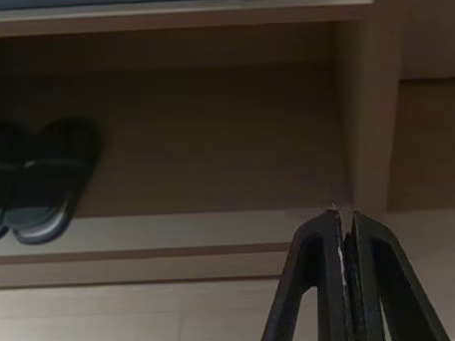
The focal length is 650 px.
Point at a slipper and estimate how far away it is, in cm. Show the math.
Location: (65, 148)
Edges: (22, 168), (81, 192)
Size in pixels = √((81 − 22)² + (192 − 168)²) = 64 px
Actual size ≈ 10.3 cm
Distance = focal length × actual size ÷ size in pixels = 650 × 10.3 ÷ 64 = 104.6 cm
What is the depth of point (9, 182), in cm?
99.8
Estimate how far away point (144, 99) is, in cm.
120.5
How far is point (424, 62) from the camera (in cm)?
132.0
